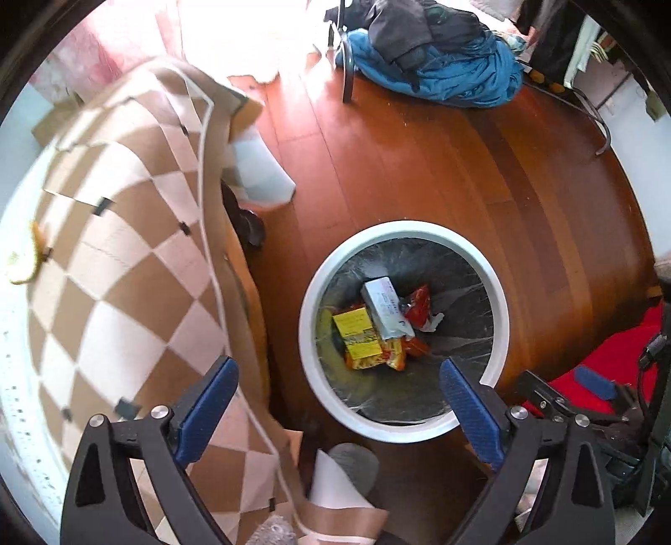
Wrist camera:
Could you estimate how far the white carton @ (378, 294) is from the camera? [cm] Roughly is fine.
41 cm
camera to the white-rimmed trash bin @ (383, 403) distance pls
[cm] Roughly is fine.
30 cm
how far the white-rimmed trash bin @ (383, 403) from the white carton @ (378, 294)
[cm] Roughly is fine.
18 cm
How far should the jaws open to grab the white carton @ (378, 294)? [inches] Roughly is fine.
2 in
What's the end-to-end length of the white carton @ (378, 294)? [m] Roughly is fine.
0.10 m
